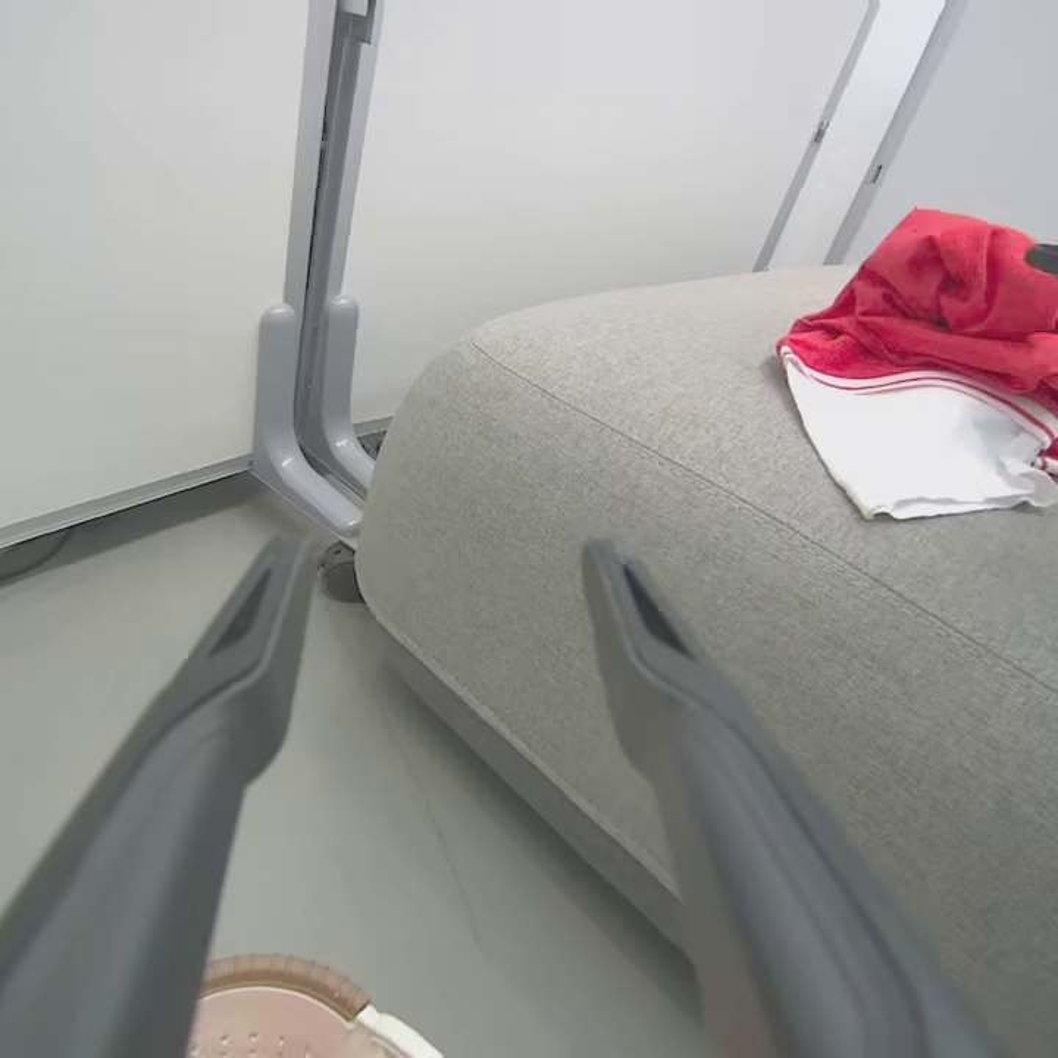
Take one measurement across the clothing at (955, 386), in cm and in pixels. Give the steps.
True span ≈ 17.3 cm
Edge pixels: (858, 272), (1053, 502)
Span in pixels = √((1053 - 858)² + (502 - 272)²) = 302 px
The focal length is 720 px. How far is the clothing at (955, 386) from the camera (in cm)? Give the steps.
Distance from the camera = focal length × true span / span in pixels = 720 × 17.3 / 302 = 41.2 cm
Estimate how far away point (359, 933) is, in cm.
46.9
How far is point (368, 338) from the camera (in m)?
0.801
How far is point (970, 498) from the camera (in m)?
0.345
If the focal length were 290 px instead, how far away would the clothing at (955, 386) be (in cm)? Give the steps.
Distance from the camera = focal length × true span / span in pixels = 290 × 17.3 / 302 = 16.6 cm
